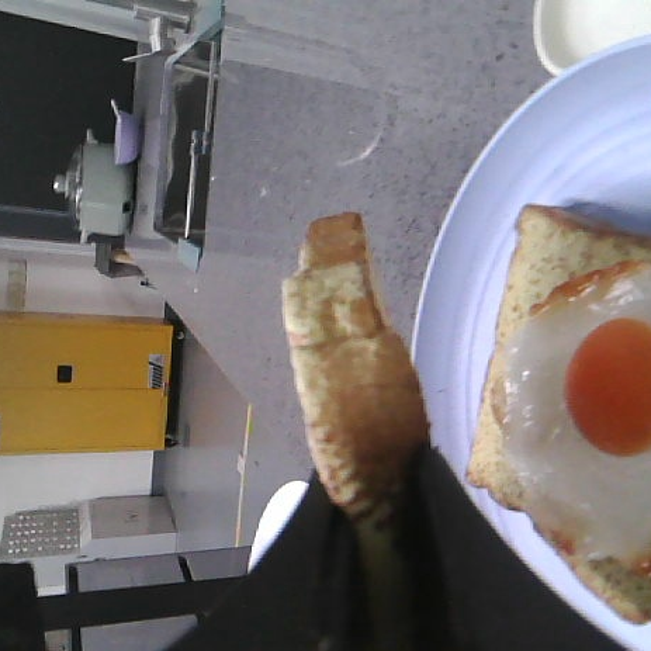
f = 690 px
Prompt: Planning a pinch grasp: is the bread at <356, 378> narrower than the 40 millimeters finger gap? Answer yes or no.
Response: Yes.

Prompt: Along the viewing direction, how far away is the bread at <356, 378> in mm? Digits only.
Response: 102

